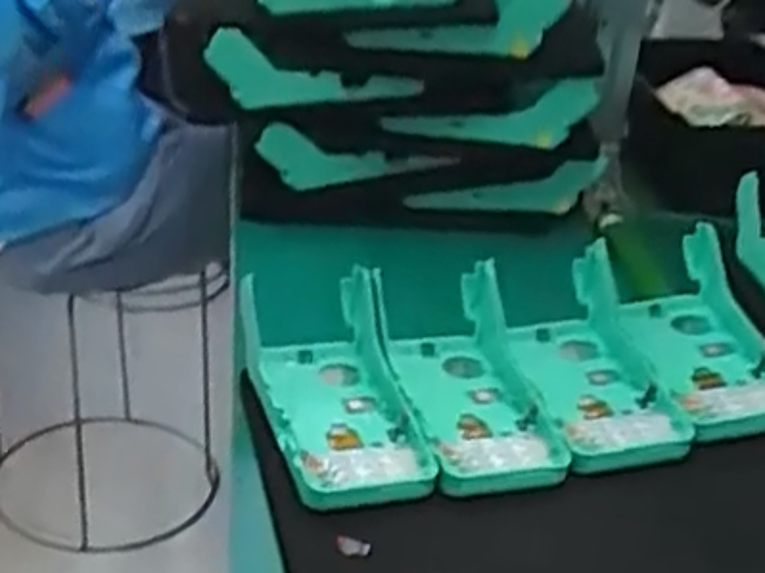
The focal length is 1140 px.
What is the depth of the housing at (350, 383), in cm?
65.7
